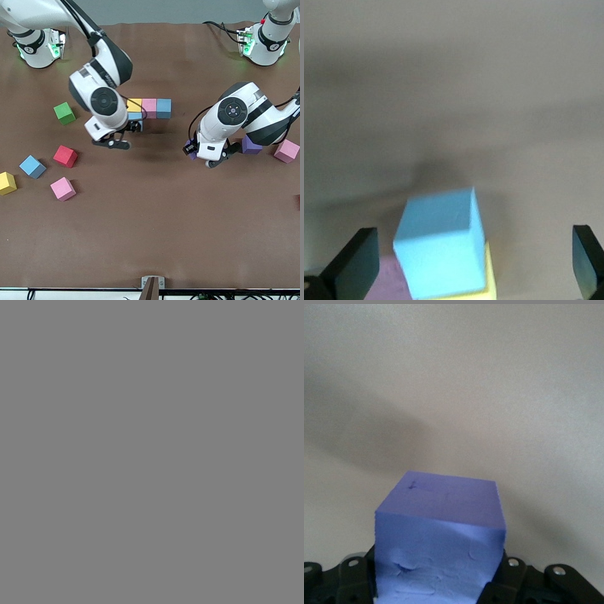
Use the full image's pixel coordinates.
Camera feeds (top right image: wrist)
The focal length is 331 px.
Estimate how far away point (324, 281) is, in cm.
11.1
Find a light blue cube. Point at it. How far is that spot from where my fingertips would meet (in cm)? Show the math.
Where the fingertips would meet: pixel (476, 232), depth: about 16.4 cm
Light blue cube: pixel (440, 241), depth: about 23.4 cm
Ahead = object depth - fingertip depth = 23.4 - 16.4 = 7.0 cm
Right of the fingertips: about -3.0 cm
Down from the fingertips: about 3.3 cm
Total distance = sqrt(ahead^2 + right^2 + down^2) = sqrt(7.0^2 + (-3.0)^2 + 3.3^2) = 8.3 cm
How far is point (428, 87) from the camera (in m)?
0.265
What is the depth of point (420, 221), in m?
0.255
